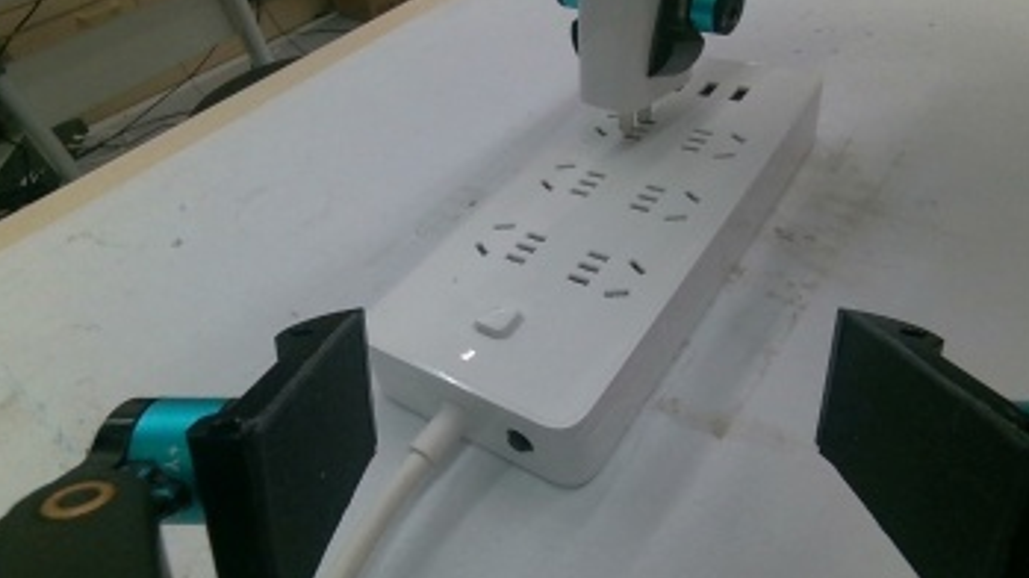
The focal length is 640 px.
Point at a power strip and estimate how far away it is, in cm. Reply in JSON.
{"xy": [532, 328], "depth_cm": 19.5}
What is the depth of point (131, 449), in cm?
7.8
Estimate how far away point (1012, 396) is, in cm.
18.8
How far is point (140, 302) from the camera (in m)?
0.285
